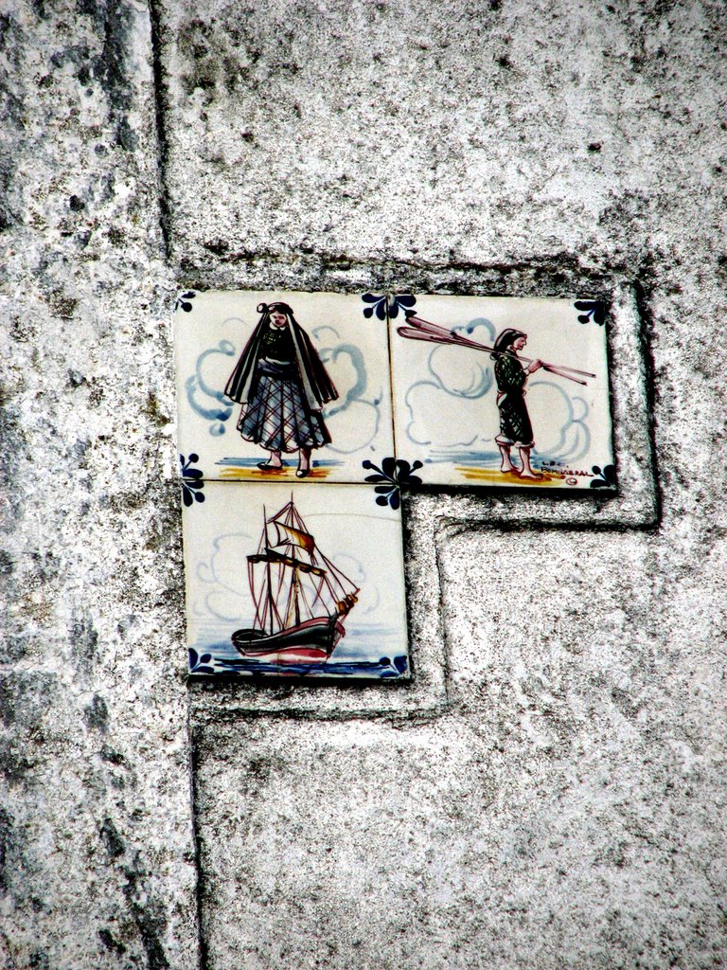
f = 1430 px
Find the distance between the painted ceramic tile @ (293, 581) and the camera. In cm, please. 91.5 centimetres
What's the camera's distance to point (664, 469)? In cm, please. 95.6 centimetres
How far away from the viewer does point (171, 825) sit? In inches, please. 34.5 inches
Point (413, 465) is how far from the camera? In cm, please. 93.8 centimetres
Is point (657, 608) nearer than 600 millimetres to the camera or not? no
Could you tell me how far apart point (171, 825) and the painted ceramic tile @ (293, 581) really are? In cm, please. 16.9 centimetres
